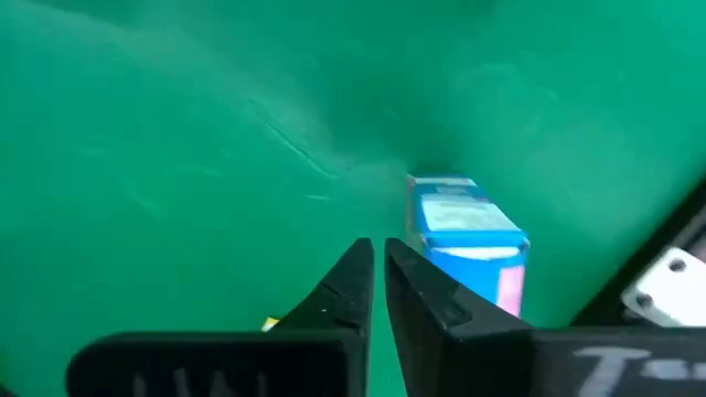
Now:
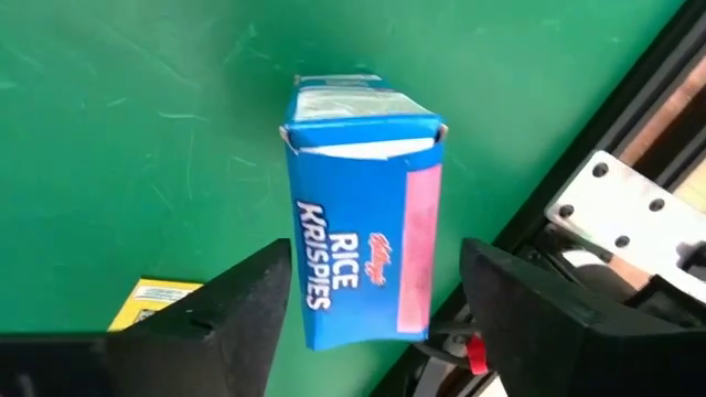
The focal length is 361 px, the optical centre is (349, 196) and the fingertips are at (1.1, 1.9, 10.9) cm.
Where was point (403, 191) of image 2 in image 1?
[497, 280]
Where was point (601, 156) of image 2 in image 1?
[677, 252]
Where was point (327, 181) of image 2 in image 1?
[449, 265]
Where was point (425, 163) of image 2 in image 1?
[513, 263]
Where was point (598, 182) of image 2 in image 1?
[675, 275]
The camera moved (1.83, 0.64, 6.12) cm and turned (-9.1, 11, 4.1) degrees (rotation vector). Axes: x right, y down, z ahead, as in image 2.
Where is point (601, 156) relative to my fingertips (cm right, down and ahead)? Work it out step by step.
Same point in image 1: (677, 252)
Lens distortion: small
Without the rotation = (677, 252) rotated by (9.1, -11, -4.1) degrees = (567, 173)
Parallax in x = 567 - 601 = -34 px
Pixels from centre = 567 - 349 = 218 px
Depth = (focal length * move right - pixels from centre * move ahead) / parallax = (361 * 1.83 - 218 * 6.12) / (-34) = (660.63 - 1334.16) / (-34) = -673.53 / (-34) = 19.8 cm
Right of the camera: about 14.1 cm
Down from the camera: about -2.3 cm
From the fingertips = (right, down, depth) - fingertips = (14.1, -2.3, 19.8) - (1.1, 1.9, 10.9) = (13.0, -4.2, 8.9) cm
Would closing now pinch that exact spot? no
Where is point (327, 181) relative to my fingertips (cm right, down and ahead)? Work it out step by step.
Same point in image 1: (449, 265)
Lens distortion: small
Without the rotation = (449, 265) rotated by (9.1, -11, -4.1) degrees = (379, 201)
Parallax in x = 379 - 327 = 52 px
Pixels from centre = 379 - 349 = 30 px
Depth = (focal length * move right - pixels from centre * move ahead) / parallax = (361 * 1.83 - 30 * 6.12) / 52 = (660.63 - 183.6) / 52 = 477.03 / 52 = 9.2 cm
Right of the camera = (x - centre x) * depth / focal length = (327 - 349) * 9.2 / 361 = -0.6 cm
Down from the camera = (y - centre y) * depth / focal length = (181 - 196) * 9.2 / 361 = -0.4 cm
From the fingertips = (right, down, depth) - fingertips = (-0.6, -0.4, 9.2) - (1.1, 1.9, 10.9) = (-1.7, -2.3, -1.7) cm
Would closing now pinch that exact spot? no
